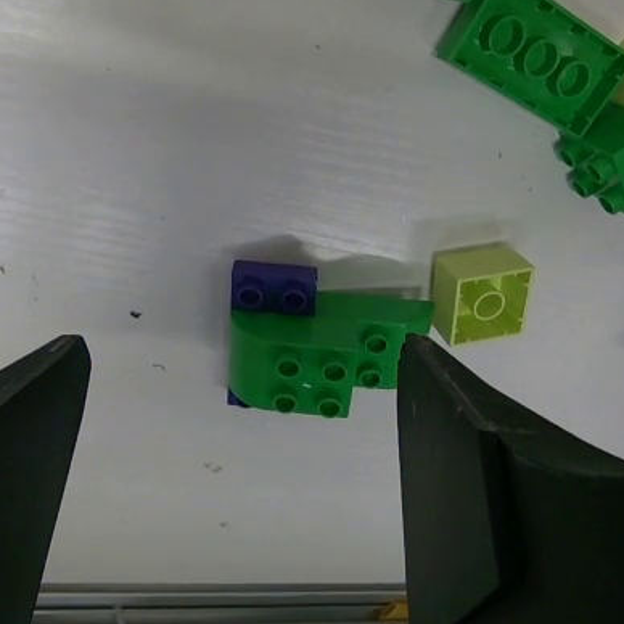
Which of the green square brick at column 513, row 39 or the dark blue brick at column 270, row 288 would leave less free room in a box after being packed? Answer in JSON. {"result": "the green square brick"}
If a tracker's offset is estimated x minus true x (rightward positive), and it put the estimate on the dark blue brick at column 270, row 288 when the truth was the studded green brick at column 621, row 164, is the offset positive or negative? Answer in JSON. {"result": "negative"}
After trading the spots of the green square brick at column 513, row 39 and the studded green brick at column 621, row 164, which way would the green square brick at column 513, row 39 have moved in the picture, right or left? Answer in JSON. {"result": "right"}
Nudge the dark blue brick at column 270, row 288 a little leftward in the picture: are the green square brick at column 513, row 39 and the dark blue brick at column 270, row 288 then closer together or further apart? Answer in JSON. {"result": "further apart"}
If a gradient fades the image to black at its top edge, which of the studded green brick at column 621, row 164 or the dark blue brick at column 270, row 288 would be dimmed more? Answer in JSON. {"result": "the studded green brick"}
